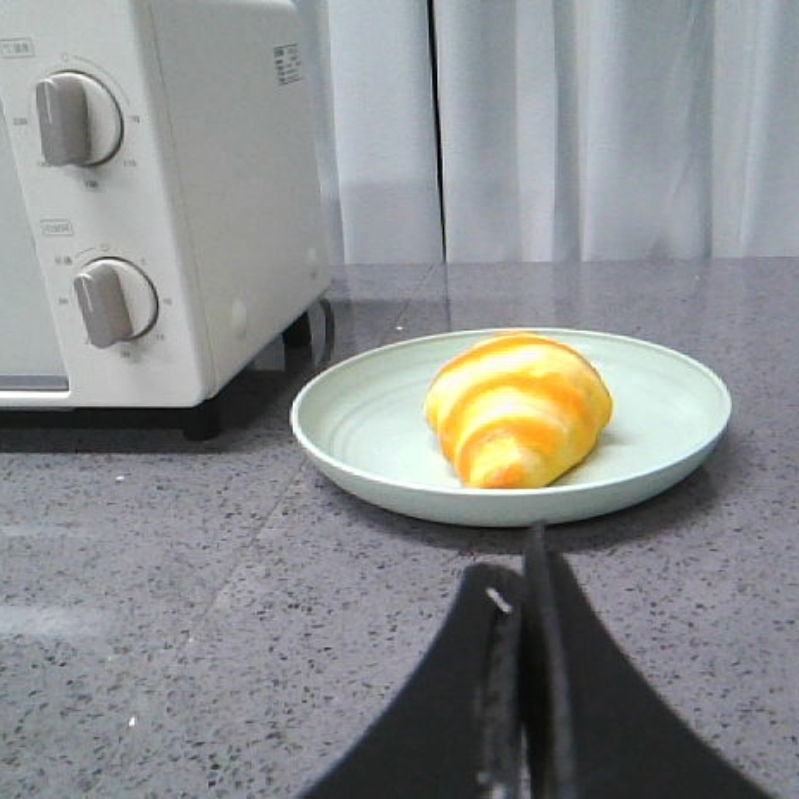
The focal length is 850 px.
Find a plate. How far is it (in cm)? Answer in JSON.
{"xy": [357, 417], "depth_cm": 41.9}
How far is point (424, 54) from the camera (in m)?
0.71
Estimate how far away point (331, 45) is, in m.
0.71
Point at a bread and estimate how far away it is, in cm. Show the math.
Location: (517, 408)
Opposite edges: (446, 455), (590, 364)
Size in pixels = sqrt((590 - 446)^2 + (455 - 364)^2) = 170 px
True size: about 7.5 cm
Depth = focal length * true size / size in pixels = 850 * 7.5 / 170 = 37.5 cm
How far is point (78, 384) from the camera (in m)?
0.39
